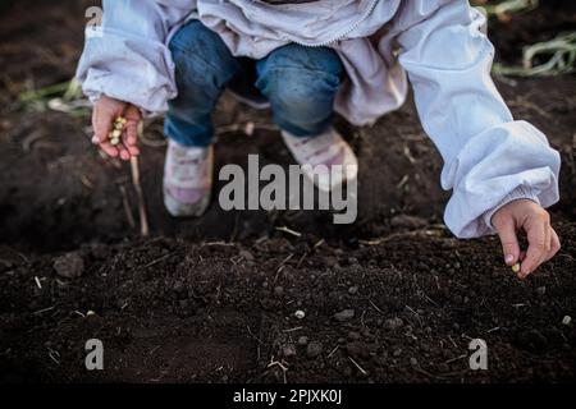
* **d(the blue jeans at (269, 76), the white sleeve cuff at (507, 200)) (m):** 0.4
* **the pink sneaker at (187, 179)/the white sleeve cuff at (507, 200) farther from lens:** pink sneaker
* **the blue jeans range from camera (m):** 1.5
